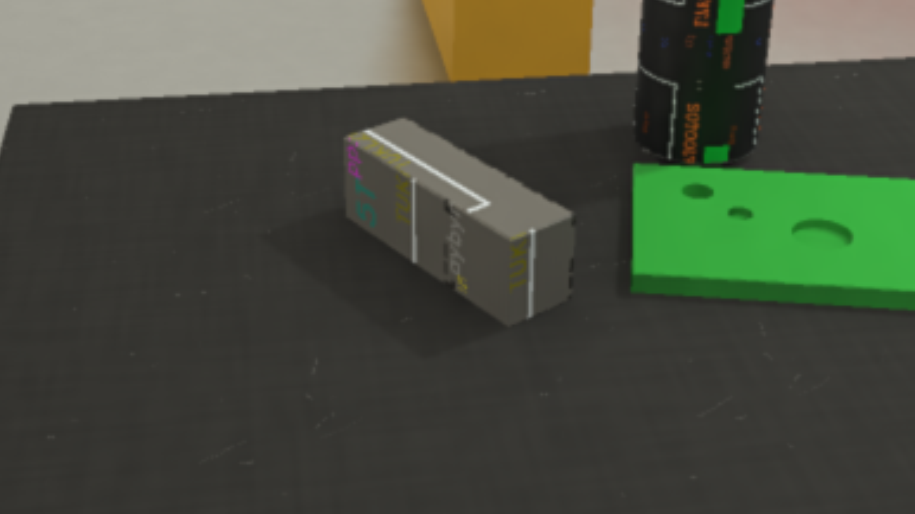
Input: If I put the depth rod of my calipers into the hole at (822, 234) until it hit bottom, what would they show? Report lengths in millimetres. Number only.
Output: 4
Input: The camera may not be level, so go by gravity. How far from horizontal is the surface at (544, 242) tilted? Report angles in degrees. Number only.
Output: 89
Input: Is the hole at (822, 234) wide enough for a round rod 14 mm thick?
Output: Yes
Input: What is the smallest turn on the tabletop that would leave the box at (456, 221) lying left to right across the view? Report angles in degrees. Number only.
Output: 52
